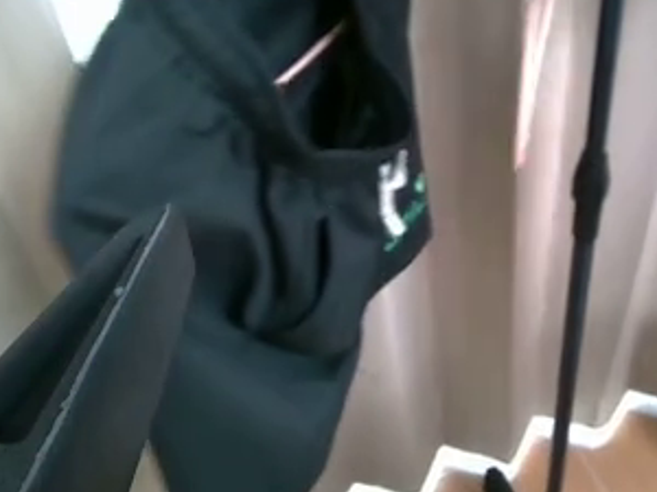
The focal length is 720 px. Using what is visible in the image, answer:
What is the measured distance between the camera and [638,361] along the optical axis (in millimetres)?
1287

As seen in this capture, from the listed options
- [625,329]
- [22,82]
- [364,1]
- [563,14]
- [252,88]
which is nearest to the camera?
[252,88]

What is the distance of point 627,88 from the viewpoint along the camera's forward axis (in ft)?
2.827

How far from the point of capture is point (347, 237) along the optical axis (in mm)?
481

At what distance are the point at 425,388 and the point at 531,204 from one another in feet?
1.214

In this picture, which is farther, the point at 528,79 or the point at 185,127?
the point at 528,79

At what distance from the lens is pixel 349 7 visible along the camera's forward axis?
509 millimetres

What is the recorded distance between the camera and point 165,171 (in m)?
0.402

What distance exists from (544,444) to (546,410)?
0.229 ft

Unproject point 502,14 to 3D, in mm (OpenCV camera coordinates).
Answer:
(182, -242, 734)

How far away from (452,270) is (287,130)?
2.006ft

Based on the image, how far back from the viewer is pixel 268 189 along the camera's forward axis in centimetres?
43.9

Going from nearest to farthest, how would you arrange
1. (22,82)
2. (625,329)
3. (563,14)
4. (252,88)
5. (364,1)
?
(252,88)
(364,1)
(22,82)
(563,14)
(625,329)

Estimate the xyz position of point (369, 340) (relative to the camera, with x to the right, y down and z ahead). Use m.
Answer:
(0.058, 0.128, 0.984)

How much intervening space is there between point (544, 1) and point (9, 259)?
62.0 cm

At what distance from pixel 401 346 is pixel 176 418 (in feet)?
1.837

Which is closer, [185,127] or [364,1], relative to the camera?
[185,127]

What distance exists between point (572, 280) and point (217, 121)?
0.439m

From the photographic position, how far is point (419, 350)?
104.8 centimetres

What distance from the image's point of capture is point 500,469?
1257mm

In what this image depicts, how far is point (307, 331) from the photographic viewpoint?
1.625 ft

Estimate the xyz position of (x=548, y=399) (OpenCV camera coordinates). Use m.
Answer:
(0.405, 0.281, 1.279)

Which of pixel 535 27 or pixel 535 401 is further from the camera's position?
pixel 535 401
